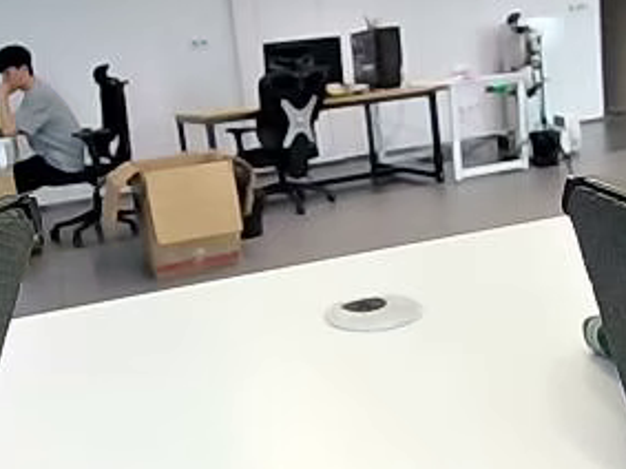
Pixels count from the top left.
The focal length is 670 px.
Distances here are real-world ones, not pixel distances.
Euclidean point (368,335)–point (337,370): 57 mm
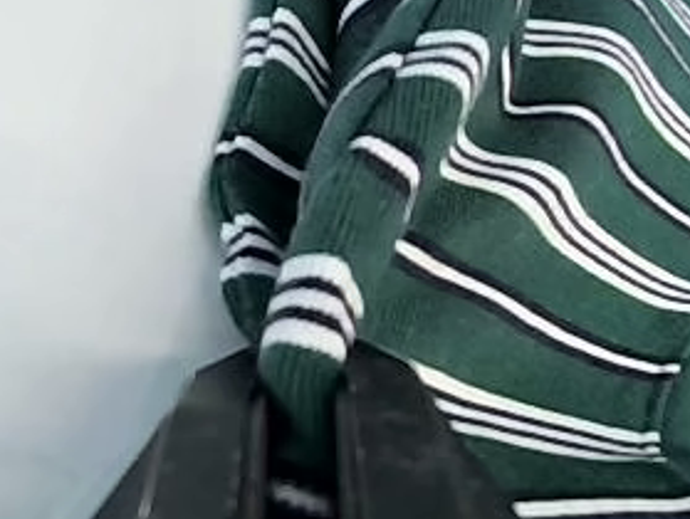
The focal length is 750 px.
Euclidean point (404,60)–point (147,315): 50 mm
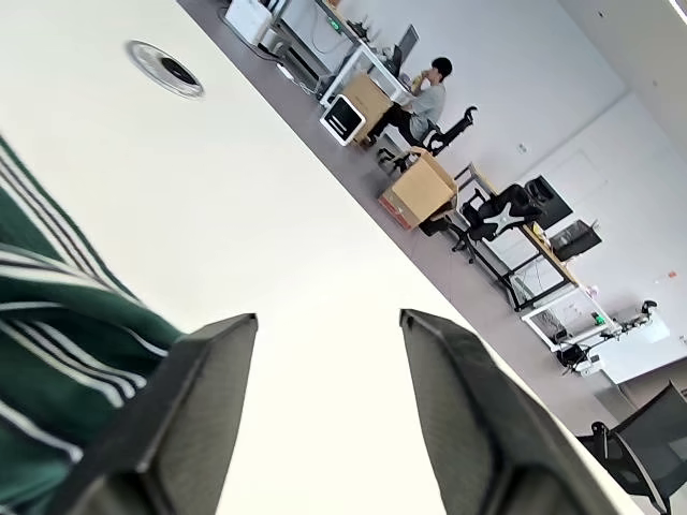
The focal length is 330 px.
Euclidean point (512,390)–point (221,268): 204 mm
